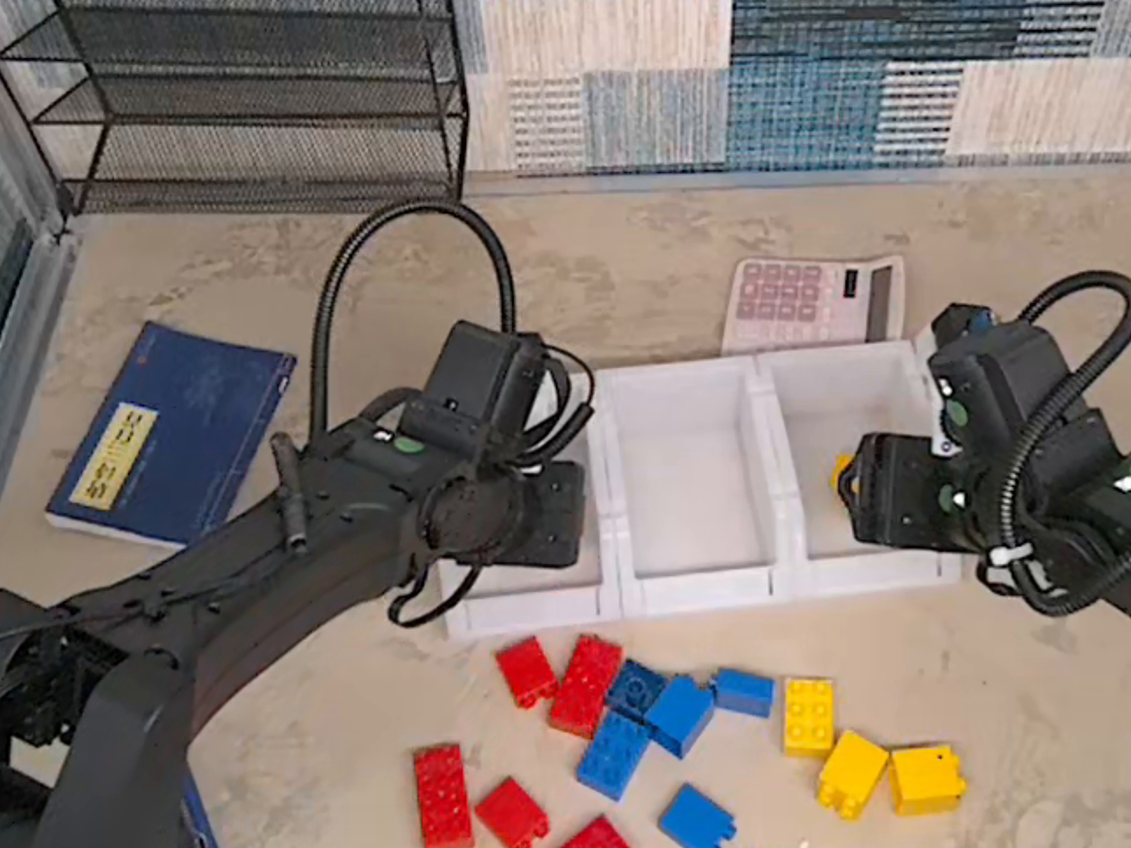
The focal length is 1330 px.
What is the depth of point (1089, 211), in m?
1.21
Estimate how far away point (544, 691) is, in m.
0.91
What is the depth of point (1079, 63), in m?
1.18
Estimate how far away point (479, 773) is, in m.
0.88
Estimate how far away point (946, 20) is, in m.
1.14
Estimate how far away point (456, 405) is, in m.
0.72
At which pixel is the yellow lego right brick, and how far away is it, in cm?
(926, 780), 85.6 cm
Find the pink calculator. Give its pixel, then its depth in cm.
(775, 300), 112.0 cm
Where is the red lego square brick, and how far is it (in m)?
(528, 673), 0.914 m
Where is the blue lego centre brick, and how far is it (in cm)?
(698, 824), 86.2 cm
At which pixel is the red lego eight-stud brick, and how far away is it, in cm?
(591, 668), 91.0 cm
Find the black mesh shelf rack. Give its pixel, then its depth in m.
(200, 14), 1.120 m
